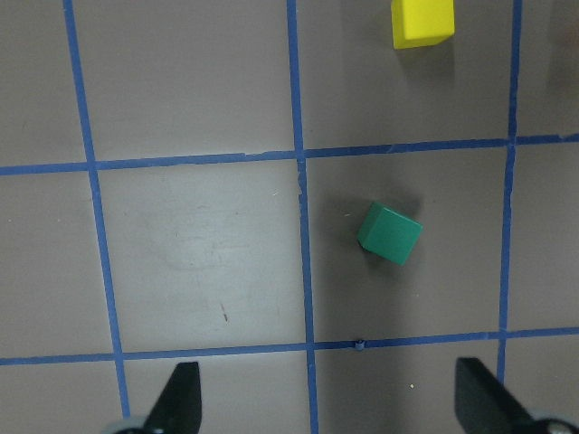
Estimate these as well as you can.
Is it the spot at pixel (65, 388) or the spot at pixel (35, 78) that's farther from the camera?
spot at pixel (65, 388)

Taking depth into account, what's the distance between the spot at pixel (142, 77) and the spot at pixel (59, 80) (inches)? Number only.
3.6

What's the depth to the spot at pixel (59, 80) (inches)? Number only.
18.2

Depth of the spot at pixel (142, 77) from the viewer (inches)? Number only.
18.2

